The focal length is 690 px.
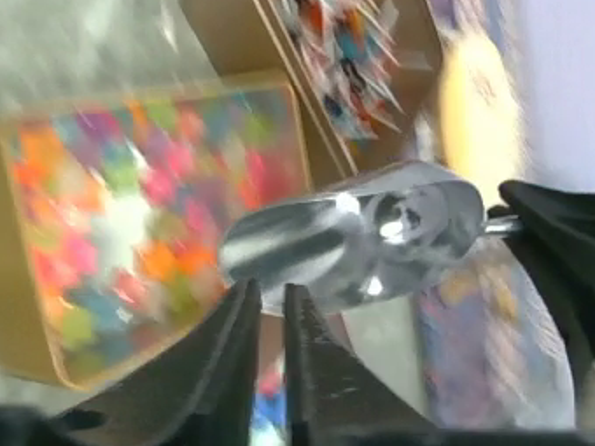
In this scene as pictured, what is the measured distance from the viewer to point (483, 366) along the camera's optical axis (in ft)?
2.436

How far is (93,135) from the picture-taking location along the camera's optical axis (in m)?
0.332

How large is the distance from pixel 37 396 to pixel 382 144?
307mm

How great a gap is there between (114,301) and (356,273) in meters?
0.132

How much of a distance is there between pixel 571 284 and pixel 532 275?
0.081ft

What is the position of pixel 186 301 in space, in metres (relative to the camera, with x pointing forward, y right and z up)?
(0.376, -0.061, -0.043)

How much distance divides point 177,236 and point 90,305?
64mm

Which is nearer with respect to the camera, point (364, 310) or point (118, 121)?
point (118, 121)

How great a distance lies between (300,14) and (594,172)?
0.573 metres

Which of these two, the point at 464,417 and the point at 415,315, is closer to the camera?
the point at 415,315

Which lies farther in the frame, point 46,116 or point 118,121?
point 118,121

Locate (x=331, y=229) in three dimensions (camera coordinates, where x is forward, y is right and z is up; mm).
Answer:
(272, 14, -3)

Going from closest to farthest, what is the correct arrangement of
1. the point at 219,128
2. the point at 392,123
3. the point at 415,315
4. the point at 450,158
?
the point at 219,128 < the point at 392,123 < the point at 415,315 < the point at 450,158

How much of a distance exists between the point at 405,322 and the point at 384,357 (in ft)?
0.148

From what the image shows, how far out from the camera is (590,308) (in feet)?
0.867

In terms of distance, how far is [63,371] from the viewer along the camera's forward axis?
0.302 m

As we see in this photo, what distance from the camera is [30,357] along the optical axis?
28.5 cm

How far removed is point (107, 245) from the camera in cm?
34.1

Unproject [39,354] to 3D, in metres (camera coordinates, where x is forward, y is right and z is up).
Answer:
(0.280, -0.106, -0.054)

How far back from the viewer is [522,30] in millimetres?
886

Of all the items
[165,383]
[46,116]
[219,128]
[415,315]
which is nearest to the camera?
[165,383]

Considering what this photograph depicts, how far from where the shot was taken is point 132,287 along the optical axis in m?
0.352

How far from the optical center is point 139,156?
0.356m
